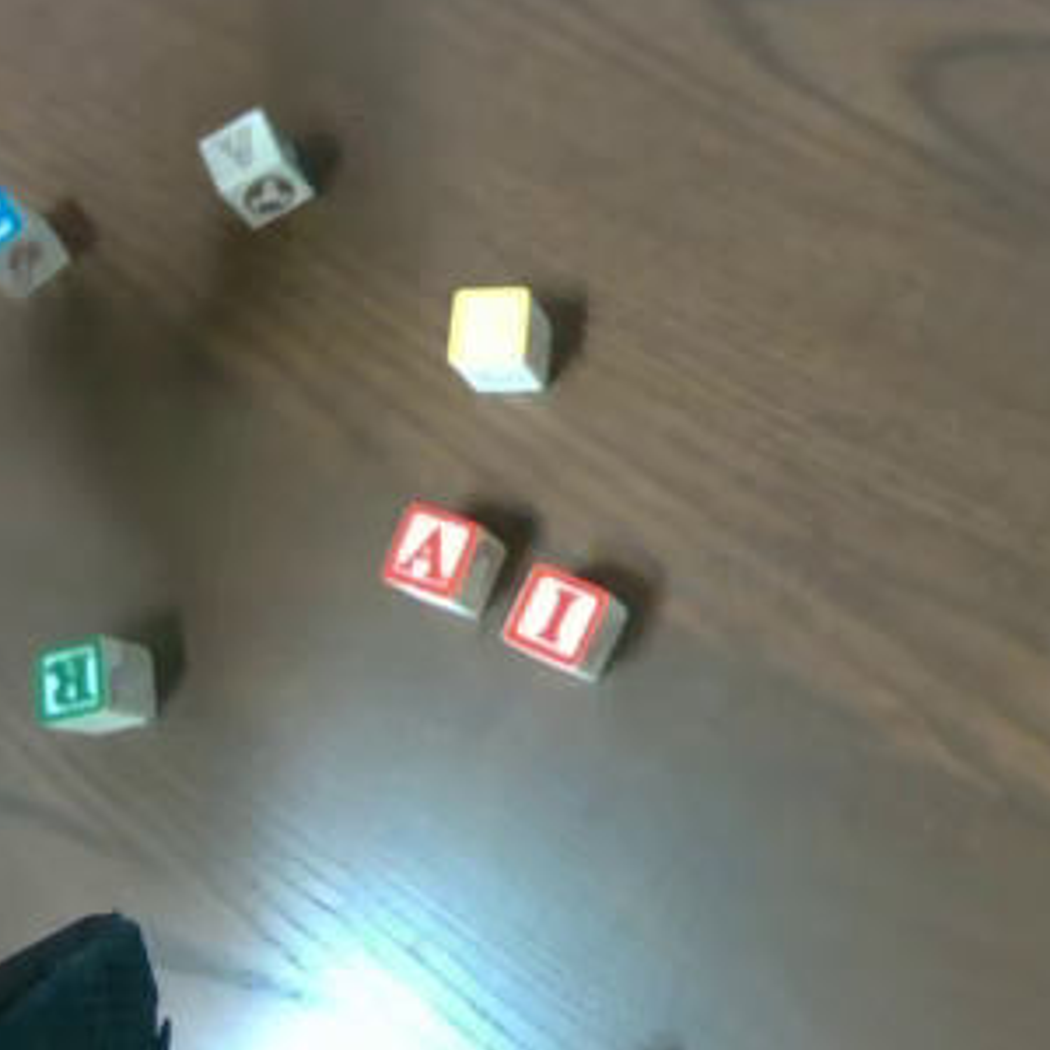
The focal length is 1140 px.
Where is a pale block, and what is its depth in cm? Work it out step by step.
Position in the image: (502, 327)
Edges: (498, 288), (498, 390)
Size in pixels = 390 - 288 = 102 px
True size ~ 3.8 cm
Distance from the camera = focal length * true size / size in pixels = 1140 * 3.8 / 102 = 42.5 cm
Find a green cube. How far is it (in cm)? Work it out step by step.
Position in the image: (89, 677)
Edges: (96, 638), (96, 733)
Size in pixels = 733 - 638 = 95 px
True size ~ 3.6 cm
Distance from the camera = focal length * true size / size in pixels = 1140 * 3.6 / 95 = 43.2 cm
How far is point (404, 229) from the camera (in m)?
0.481
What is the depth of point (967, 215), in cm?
43.7
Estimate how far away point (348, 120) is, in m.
0.499
